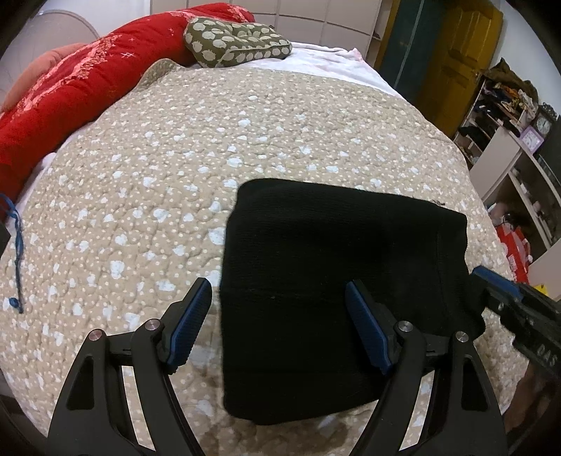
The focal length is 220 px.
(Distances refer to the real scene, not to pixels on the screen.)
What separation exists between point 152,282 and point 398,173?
31.5 centimetres

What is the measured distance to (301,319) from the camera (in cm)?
9.9

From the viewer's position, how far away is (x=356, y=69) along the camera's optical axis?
69.3 centimetres

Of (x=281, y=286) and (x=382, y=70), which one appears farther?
(x=382, y=70)

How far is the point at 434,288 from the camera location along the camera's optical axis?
0.364ft

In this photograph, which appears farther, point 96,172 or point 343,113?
point 343,113

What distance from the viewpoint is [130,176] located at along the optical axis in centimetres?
19.8

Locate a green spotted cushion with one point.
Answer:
[238, 42]

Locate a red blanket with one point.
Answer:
(70, 91)

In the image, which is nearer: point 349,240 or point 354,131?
point 349,240

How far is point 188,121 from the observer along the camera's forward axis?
0.28 m

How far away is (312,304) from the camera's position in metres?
0.10

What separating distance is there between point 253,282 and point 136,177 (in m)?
0.19

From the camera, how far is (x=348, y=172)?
0.798 feet

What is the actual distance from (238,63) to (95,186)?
0.55 metres

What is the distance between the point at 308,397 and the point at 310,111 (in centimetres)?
37.7

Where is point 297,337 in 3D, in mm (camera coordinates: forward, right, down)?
(94, 9, 52)

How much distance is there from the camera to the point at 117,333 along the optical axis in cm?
11.3

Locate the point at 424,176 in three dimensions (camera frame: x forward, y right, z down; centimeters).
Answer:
(26.9, 22.4, -8.1)
